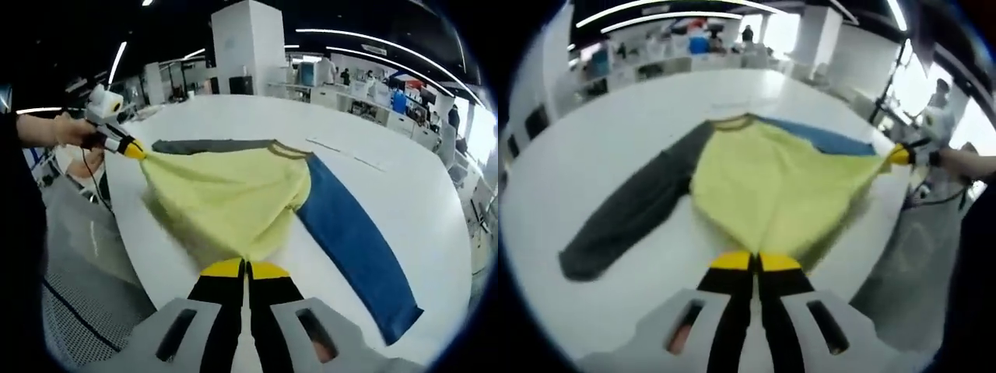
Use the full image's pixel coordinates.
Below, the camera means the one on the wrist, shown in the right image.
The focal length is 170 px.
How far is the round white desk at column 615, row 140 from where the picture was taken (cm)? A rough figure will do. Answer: about 31 centimeters
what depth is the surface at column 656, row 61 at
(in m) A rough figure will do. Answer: about 1.41 meters
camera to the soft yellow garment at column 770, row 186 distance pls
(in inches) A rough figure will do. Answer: about 11 inches
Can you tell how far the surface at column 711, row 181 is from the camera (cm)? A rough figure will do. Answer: about 28 centimeters
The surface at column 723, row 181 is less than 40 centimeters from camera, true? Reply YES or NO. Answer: YES
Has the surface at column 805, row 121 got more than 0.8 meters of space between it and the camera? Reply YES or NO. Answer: NO
